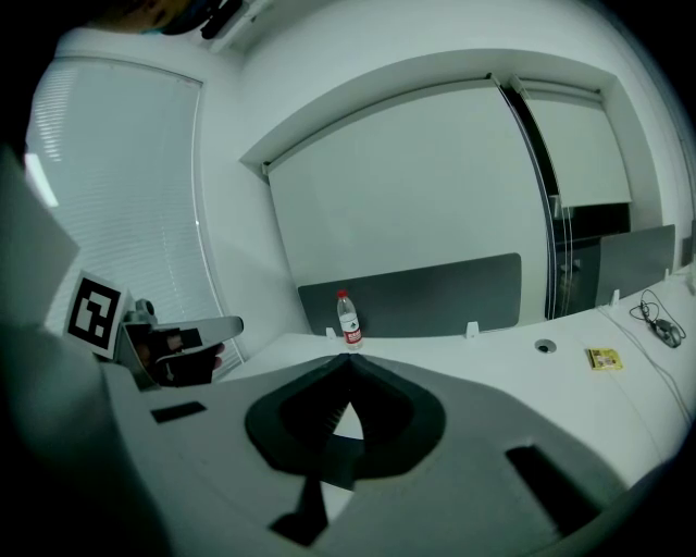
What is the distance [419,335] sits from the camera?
20.77 inches

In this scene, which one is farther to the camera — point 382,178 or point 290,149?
point 290,149

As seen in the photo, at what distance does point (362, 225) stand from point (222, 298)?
76.0 cm

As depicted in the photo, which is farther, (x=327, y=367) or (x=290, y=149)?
(x=290, y=149)

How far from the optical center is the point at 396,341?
55.7 centimetres

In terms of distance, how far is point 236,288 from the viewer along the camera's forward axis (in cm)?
74.5

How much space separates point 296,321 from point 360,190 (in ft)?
2.839

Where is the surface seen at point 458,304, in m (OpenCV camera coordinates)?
(0.340, 0.088, 0.444)

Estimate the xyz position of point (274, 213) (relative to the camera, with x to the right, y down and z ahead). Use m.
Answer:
(-0.493, -0.418, 1.016)

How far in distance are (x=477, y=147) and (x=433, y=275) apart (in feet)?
1.892

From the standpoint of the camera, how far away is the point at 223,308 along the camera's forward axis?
26.96 inches

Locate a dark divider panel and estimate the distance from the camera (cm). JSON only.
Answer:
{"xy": [435, 291], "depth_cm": 46.7}

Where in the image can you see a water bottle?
[349,319]

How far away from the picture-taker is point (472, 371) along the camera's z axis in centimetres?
31.9

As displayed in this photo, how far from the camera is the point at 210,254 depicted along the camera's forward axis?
0.654m

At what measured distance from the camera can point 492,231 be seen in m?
0.503

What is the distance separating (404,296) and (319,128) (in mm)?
992

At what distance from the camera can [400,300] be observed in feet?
1.721
